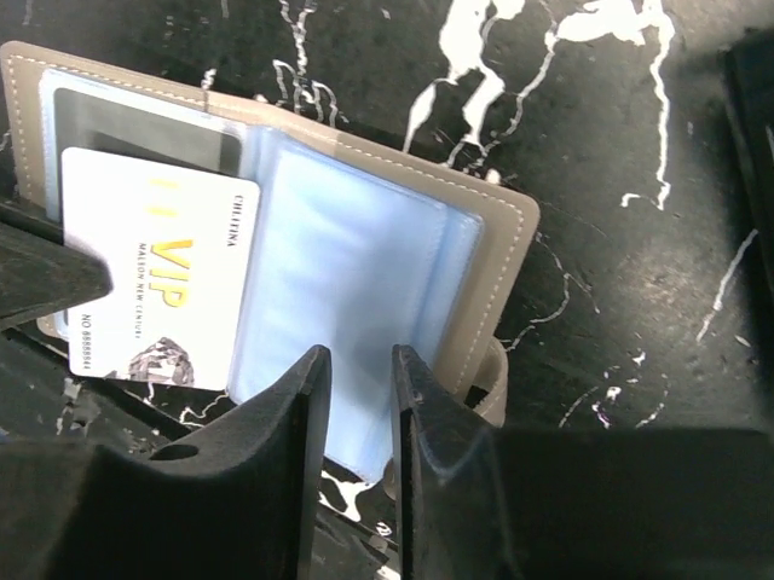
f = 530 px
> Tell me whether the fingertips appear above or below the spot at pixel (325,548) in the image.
above
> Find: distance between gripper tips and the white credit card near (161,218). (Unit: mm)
73
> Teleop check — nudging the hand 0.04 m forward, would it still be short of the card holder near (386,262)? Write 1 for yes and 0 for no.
0
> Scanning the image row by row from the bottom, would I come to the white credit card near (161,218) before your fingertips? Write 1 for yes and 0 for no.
0
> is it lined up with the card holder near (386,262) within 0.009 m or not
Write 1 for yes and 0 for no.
0
